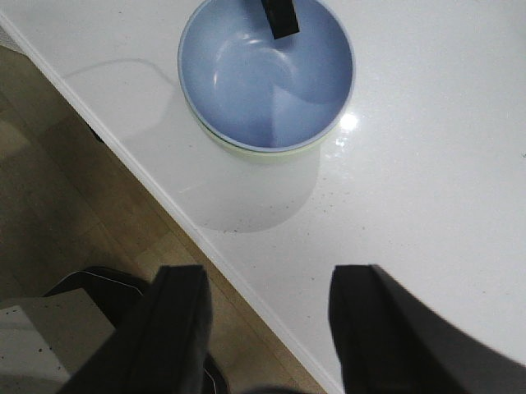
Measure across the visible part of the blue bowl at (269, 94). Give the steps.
Physical size ≈ 13.3 cm
Edges: (179, 76), (351, 76)
Size in the image = 351 − 179 = 172 px
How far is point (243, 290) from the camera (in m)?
0.32
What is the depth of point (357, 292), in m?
0.10
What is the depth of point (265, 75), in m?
0.36
